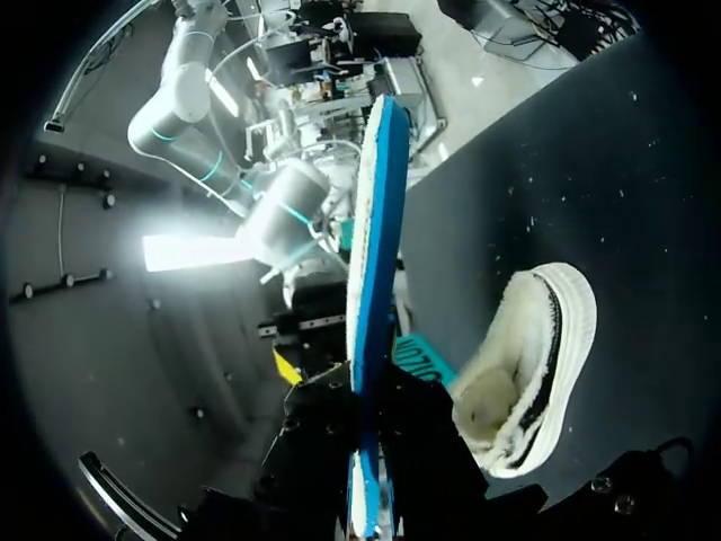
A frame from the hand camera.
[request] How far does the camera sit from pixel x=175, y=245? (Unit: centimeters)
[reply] Estimated at 161.1cm.
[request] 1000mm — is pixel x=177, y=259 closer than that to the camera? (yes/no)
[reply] no
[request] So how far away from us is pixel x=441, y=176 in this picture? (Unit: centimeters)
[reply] Somewhere near 33.1cm.
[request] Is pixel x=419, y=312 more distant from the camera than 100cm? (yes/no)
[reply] no
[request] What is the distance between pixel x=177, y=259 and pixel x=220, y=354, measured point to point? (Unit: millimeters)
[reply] Roughly 2007mm.
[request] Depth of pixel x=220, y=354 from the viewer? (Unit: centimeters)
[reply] It's about 303.1cm away.
